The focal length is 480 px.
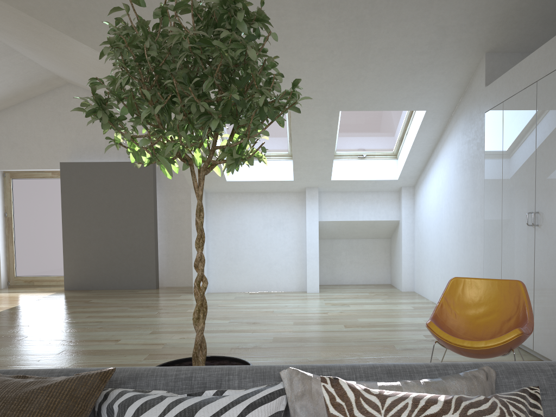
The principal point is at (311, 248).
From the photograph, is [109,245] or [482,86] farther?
[109,245]

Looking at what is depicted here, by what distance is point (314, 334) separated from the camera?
493 centimetres

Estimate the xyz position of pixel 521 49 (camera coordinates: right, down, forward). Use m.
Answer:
(2.12, -2.01, 4.87)

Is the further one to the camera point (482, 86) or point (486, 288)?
point (482, 86)

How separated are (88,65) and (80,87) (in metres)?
3.15

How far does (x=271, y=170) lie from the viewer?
7.55m

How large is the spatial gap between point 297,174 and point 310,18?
309 cm

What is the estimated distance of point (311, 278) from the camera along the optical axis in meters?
7.87

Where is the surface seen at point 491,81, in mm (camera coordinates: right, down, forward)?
(1841, -1703, 4921)

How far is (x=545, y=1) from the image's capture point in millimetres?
4300

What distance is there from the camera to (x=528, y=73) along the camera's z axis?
399 cm

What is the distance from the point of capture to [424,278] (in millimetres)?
7308

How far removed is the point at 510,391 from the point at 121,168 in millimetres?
8187

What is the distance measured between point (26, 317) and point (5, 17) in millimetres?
3399

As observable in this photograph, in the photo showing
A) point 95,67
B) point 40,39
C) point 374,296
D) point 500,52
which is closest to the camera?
point 500,52

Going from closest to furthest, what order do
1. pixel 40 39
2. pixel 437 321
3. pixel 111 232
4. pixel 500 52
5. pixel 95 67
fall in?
pixel 437 321 < pixel 500 52 < pixel 40 39 < pixel 95 67 < pixel 111 232

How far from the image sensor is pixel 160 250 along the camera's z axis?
28.9 ft

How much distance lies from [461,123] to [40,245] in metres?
7.69

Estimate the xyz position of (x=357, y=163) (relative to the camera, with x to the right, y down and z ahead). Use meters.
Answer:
(0.73, -1.33, 7.57)

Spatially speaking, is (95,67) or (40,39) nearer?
(40,39)

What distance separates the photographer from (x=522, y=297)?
3.31 meters

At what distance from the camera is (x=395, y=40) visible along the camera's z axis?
4.73 meters

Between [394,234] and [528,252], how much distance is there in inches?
178
